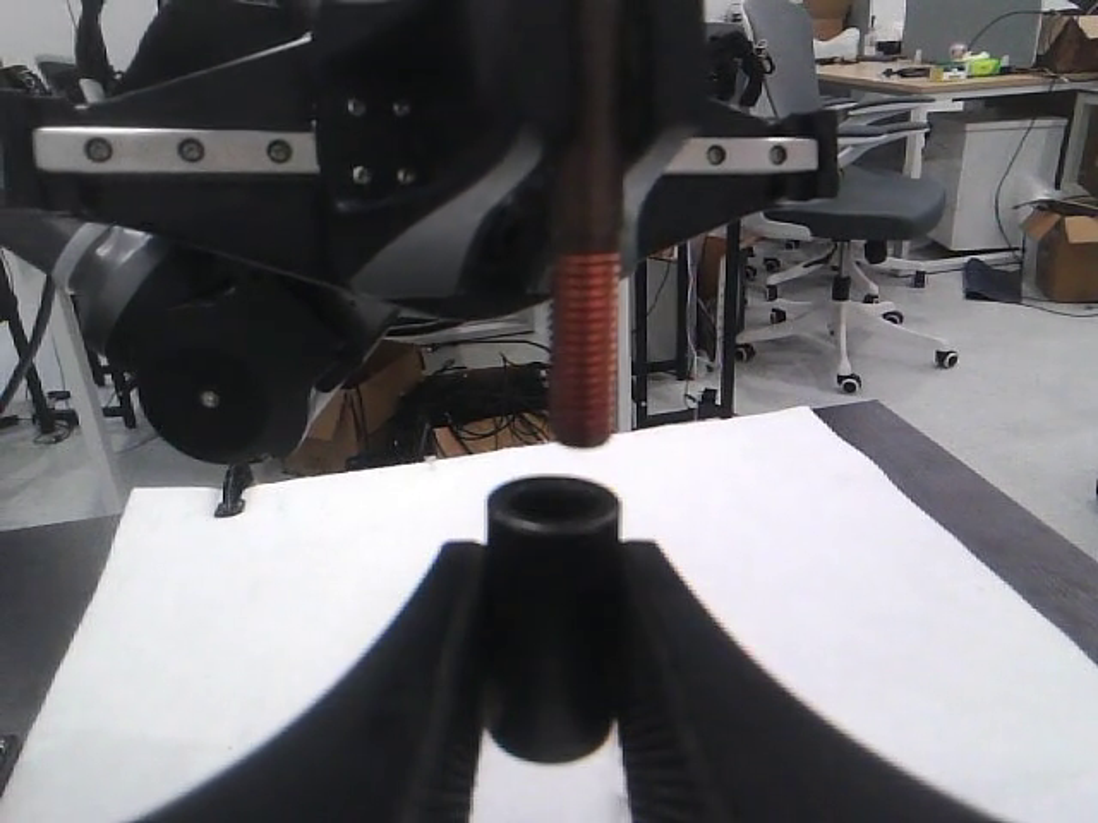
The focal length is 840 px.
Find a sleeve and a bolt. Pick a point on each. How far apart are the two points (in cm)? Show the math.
Sleeve: pixel (551, 628), depth ≈ 10.3 cm
Bolt: pixel (582, 342), depth ≈ 11.6 cm
Gap across the image ≈ 3.6 cm
Depth gap = 11.6 − 10.3 = 1.3 cm
Total distance = √(gap across the image² + depth gap²) = √(3.6² + 1.3²) = 3.8 cm
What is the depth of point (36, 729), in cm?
47.8
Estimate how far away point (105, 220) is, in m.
0.158
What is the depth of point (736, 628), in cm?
52.3
